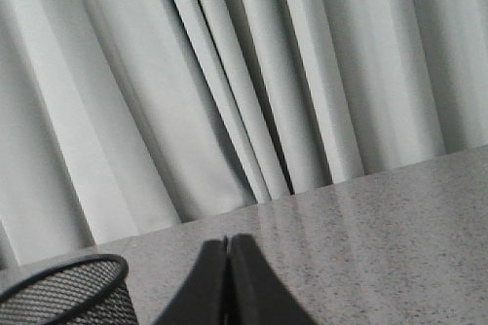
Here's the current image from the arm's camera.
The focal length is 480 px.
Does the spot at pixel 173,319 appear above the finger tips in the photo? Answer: No.
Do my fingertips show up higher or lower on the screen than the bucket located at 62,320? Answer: In the 2D image, the fingertips appear higher than the bucket located at 62,320.
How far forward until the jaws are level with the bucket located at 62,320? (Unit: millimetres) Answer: Roughly 108 millimetres.
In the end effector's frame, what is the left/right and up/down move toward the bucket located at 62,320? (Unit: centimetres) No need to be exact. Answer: Aligning the claw with the bucket located at 62,320 in the tool frame takes 9 centimetres to the left and 11 centimetres down.
